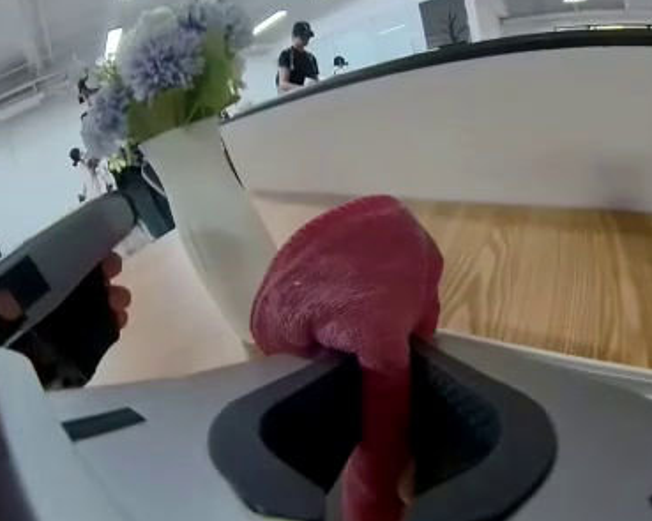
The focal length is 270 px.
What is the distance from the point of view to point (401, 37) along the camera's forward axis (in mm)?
3327

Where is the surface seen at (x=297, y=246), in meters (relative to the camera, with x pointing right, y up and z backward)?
(-0.012, 0.006, -0.114)

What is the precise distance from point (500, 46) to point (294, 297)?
1.259 ft

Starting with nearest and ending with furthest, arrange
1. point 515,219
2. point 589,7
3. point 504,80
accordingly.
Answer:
point 504,80 → point 515,219 → point 589,7

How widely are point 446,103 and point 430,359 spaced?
15.13 inches

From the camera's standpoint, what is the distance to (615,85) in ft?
0.499

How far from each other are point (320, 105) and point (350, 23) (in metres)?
5.085

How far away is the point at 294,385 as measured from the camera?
78 millimetres

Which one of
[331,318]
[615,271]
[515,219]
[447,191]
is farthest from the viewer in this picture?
[447,191]

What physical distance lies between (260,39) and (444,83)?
6446mm

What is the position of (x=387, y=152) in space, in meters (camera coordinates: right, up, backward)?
(0.108, 0.195, -0.450)

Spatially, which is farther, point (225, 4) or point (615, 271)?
point (615, 271)

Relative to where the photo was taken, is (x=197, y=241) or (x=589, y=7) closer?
(x=197, y=241)

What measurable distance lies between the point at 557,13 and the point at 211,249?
5.997m

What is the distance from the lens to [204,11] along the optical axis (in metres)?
0.144

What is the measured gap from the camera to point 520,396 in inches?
2.27

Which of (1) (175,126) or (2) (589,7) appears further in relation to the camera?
(2) (589,7)

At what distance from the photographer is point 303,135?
0.570 m

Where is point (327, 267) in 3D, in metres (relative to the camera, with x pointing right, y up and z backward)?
(0.001, -0.003, -0.108)

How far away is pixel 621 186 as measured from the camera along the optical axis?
21.5 centimetres

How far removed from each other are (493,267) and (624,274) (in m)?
0.152

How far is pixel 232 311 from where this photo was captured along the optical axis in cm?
29.6

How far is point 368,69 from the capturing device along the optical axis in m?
0.382
